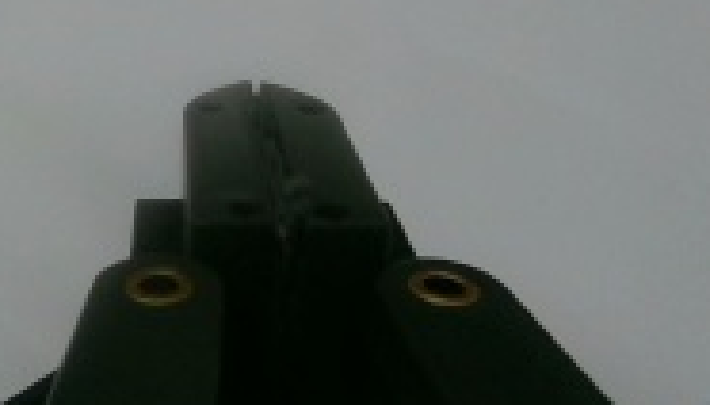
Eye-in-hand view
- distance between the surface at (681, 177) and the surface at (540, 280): 0.042 metres
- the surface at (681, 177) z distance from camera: 0.192 metres
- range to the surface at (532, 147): 0.190 metres
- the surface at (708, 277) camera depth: 0.179 metres
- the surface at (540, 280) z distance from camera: 0.173 metres
